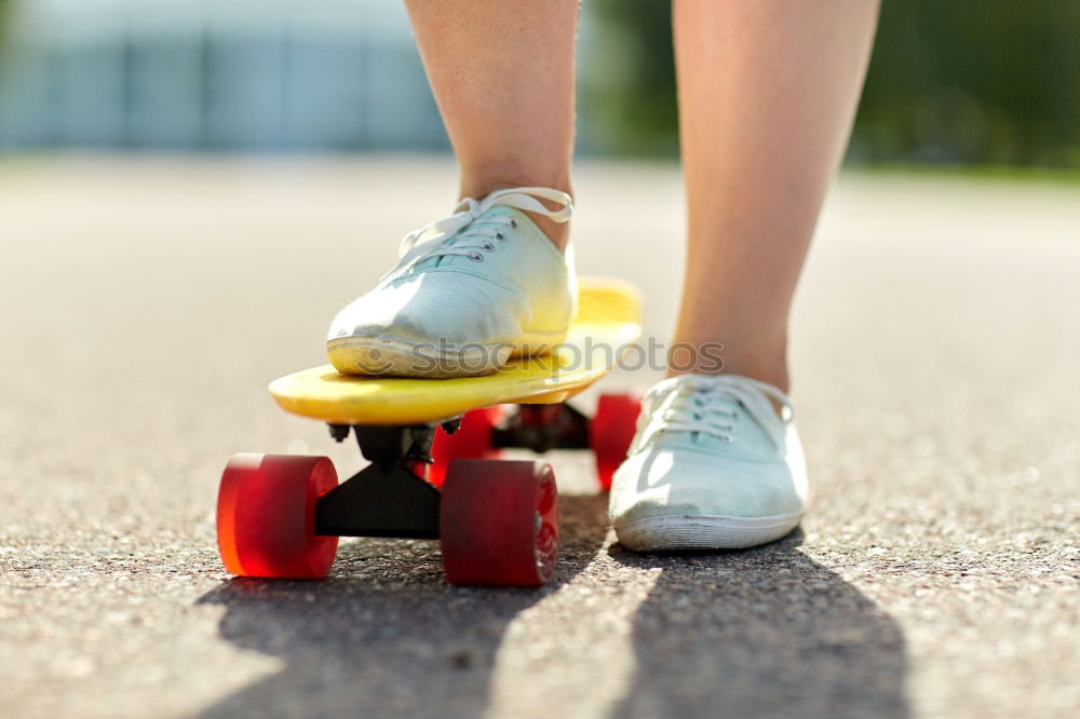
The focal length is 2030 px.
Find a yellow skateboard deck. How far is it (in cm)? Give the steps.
Pixel: (468, 394)
Edge pixels: (286, 410), (639, 329)
Size in the image = sqrt((639 - 286)**2 + (410 - 329)**2) = 362 px
Physical size ~ 18.7 cm
Depth = focal length * physical size / size in the image = 2030 * 18.7 / 362 = 104.9 cm
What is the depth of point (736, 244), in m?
1.190
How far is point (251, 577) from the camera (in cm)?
106.2
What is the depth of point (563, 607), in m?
1.002
